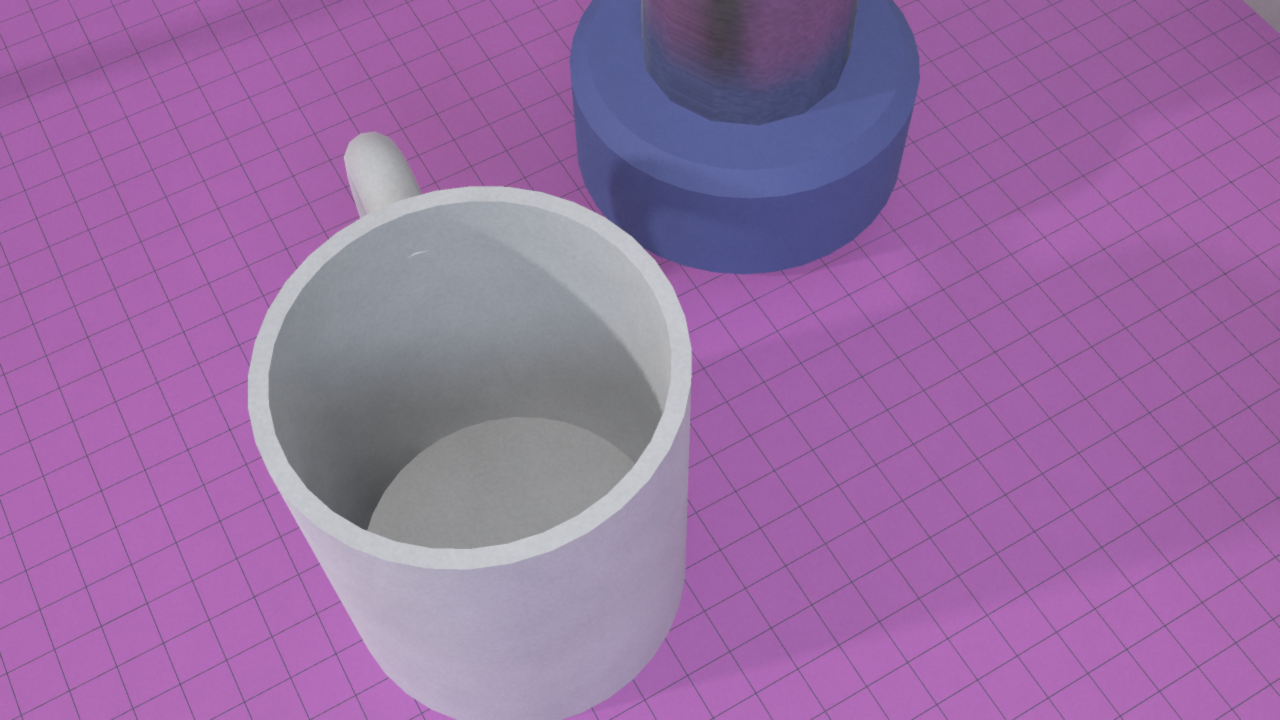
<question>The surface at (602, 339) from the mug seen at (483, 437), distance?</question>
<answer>About 1.9 inches.</answer>
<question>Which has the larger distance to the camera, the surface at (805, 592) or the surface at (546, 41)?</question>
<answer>The surface at (546, 41).</answer>
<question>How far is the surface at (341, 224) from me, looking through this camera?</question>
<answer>About 12.3 inches.</answer>
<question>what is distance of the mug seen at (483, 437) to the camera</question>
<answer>About 11.0 inches.</answer>
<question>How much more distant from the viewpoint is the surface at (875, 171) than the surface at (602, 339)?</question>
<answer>About 1.7 inches.</answer>
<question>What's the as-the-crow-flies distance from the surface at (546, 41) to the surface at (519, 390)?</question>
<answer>About 4.3 inches.</answer>
